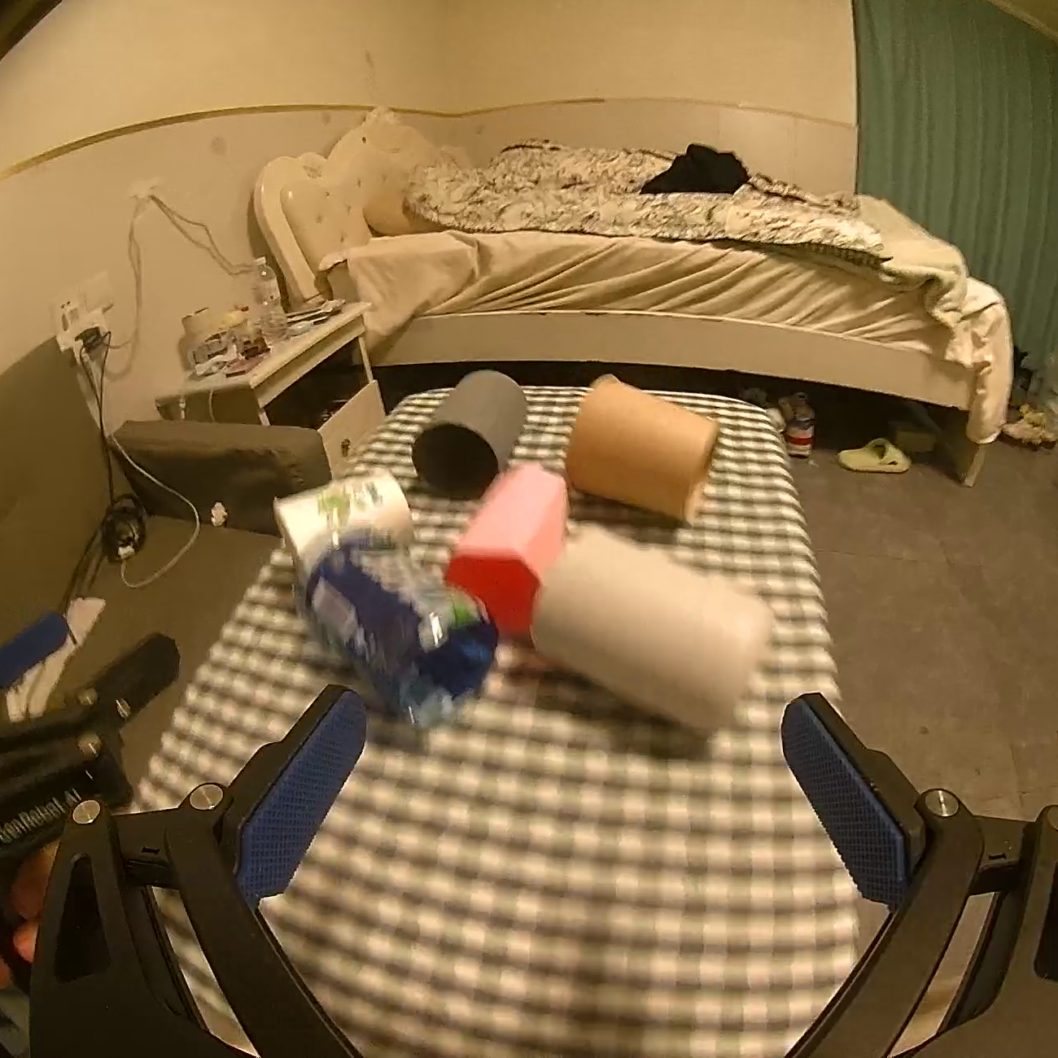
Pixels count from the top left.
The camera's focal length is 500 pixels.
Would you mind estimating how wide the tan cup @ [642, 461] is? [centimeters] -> Best guess: 9.0 centimeters.
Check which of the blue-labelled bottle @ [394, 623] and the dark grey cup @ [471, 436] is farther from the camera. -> The dark grey cup lies farther out.
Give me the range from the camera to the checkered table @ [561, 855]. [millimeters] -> It's 191 millimeters away.
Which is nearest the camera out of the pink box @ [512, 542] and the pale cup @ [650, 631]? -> The pale cup is closest.
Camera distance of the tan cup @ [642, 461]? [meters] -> Around 0.313 meters.
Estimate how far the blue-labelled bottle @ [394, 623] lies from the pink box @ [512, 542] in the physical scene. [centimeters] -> Close to 7.5 centimeters.
